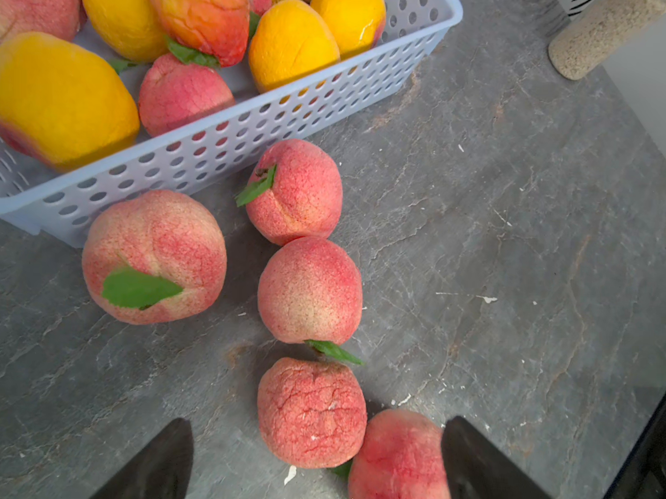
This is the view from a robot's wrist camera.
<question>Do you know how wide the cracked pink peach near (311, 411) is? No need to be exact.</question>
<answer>0.07 m.</answer>
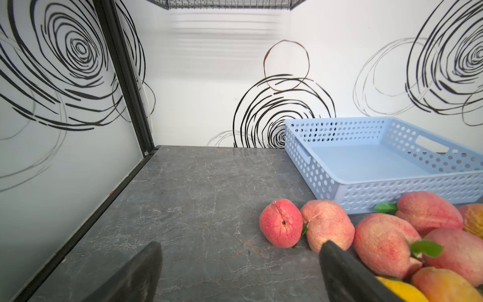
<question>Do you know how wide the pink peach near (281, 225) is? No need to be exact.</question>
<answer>0.06 m.</answer>
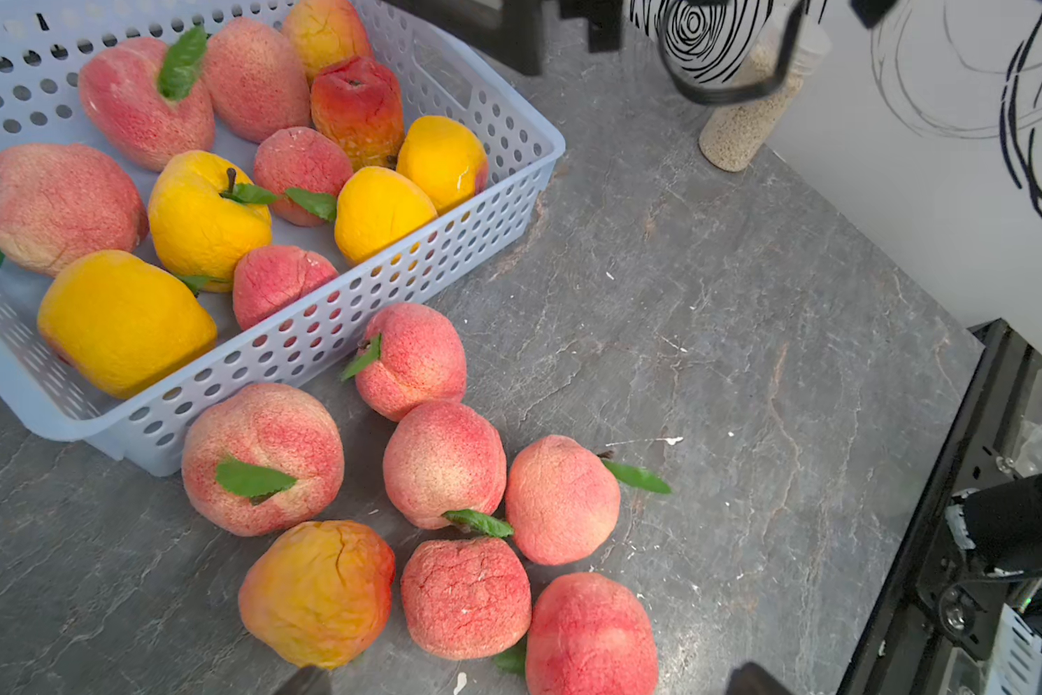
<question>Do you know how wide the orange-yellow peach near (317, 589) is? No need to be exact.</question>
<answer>0.06 m.</answer>
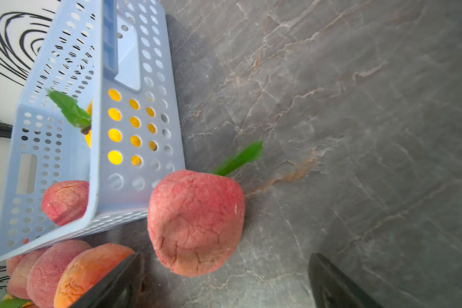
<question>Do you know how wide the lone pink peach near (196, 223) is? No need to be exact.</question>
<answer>0.06 m.</answer>
